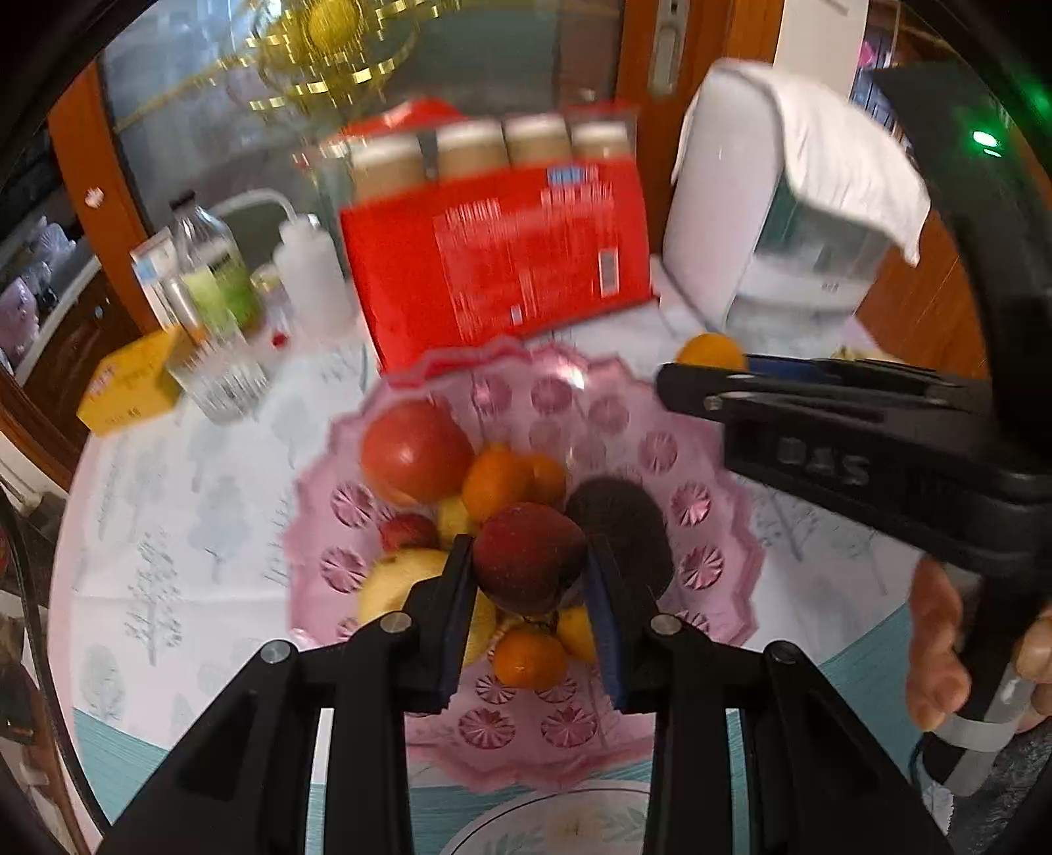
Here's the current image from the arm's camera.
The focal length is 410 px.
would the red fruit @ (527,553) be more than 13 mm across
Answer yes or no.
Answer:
yes
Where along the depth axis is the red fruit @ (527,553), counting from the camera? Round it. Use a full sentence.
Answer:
The z-distance from the camera to the red fruit @ (527,553) is 10 cm.
